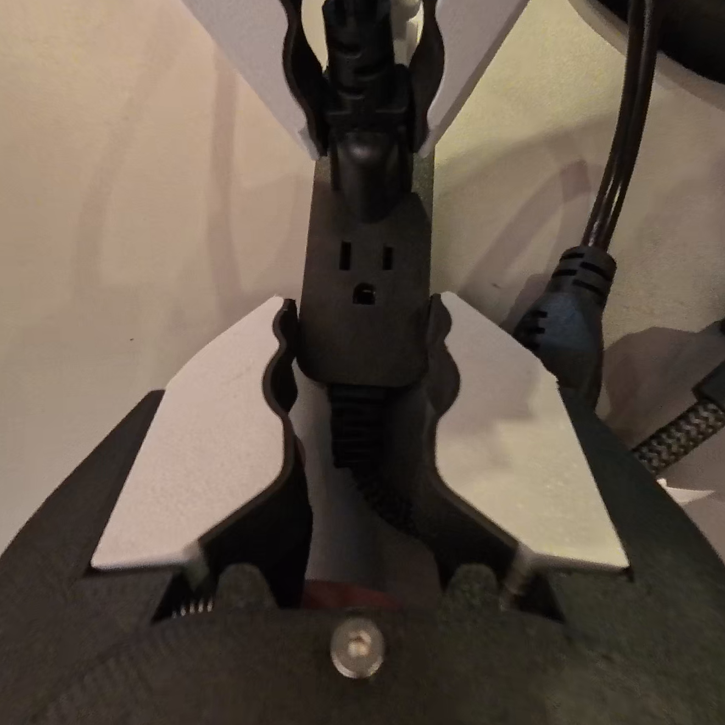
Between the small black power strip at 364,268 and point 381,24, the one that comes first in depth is point 381,24.
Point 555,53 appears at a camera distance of 17.0 cm.
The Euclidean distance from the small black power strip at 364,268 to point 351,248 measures 0.8 cm.
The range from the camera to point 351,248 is 13.4 cm.
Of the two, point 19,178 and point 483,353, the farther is point 19,178.
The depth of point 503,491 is 7.2 cm.
